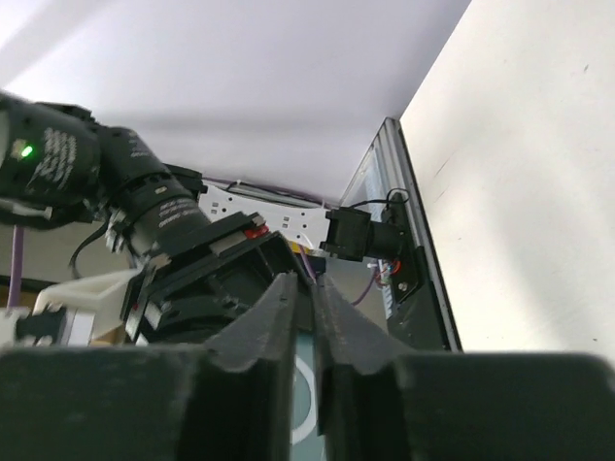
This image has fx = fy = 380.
### Range to the point at (268, 311) (millimeters)? Digits only.
100

### Let me know the depth of the point at (381, 322). Measure in millimeters. Digits only.
92

### Need the closer of the point at (27, 126) and the point at (440, 188) to the camera.
point at (27, 126)

### Roughly how much farther back than the point at (286, 31) is the point at (329, 113) (millimeters)? Digits only.
133

### At what distance from the camera does the point at (74, 218) appear (millimeters)? Digits only.
269

